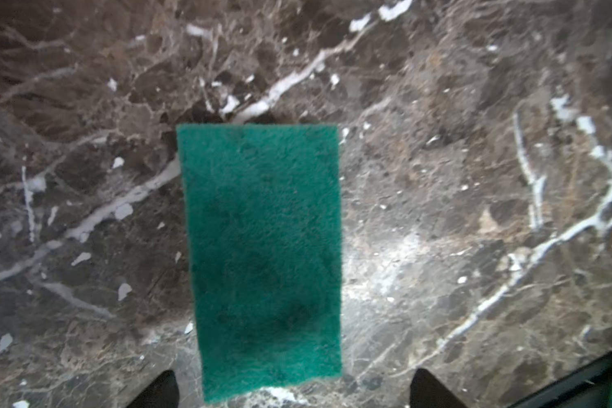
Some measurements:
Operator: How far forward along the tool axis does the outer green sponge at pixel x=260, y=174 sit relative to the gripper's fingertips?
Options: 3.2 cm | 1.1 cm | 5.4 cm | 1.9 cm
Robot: 5.4 cm
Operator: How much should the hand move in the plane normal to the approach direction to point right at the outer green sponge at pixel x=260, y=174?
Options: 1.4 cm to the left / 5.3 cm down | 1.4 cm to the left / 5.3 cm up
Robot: 1.4 cm to the left / 5.3 cm up
